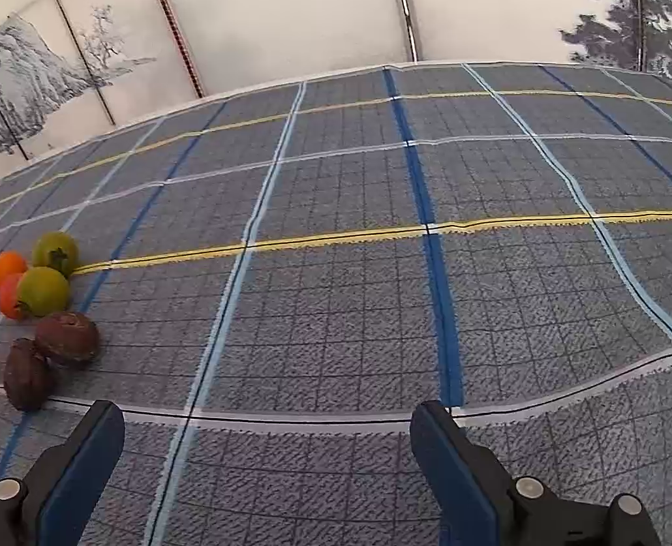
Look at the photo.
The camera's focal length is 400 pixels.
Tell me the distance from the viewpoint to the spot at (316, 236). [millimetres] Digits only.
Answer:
232
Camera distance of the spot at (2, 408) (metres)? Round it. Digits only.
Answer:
0.17
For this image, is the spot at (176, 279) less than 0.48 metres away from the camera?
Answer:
Yes.
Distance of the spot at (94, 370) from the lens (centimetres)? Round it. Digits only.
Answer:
18
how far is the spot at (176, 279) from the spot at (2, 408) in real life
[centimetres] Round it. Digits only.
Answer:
14
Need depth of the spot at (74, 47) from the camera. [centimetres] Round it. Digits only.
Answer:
93
